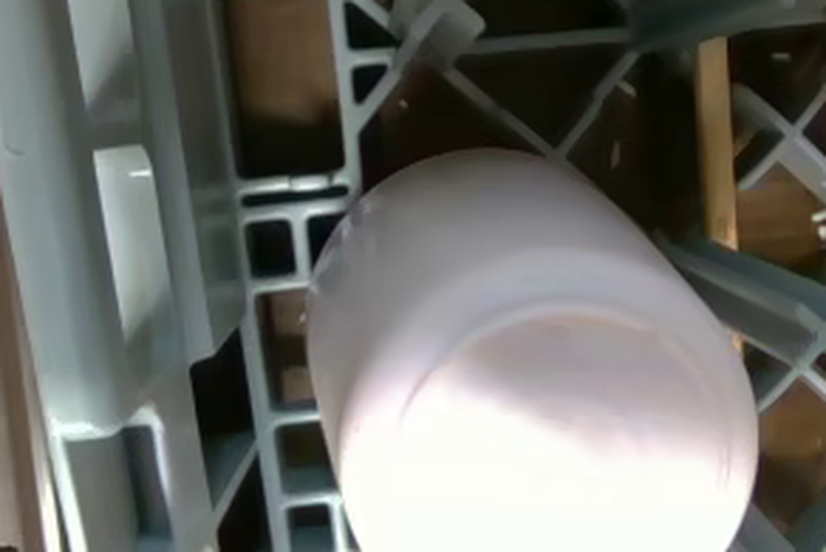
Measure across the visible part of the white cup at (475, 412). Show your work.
Actual span ≈ 5.4 cm
Endpoints: (333, 450), (732, 344)
Span in the image = √((732 − 333)² + (450 − 344)²) = 413 px
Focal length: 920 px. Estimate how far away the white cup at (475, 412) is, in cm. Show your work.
Distance = focal length × actual span / span in the image = 920 × 5.4 / 413 = 12.0 cm
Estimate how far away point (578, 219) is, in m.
0.13
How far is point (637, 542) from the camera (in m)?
0.12
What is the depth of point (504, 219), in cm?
13.0
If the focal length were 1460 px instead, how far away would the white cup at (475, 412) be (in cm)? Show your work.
Distance = focal length × actual span / span in the image = 1460 × 5.4 / 413 = 19.1 cm
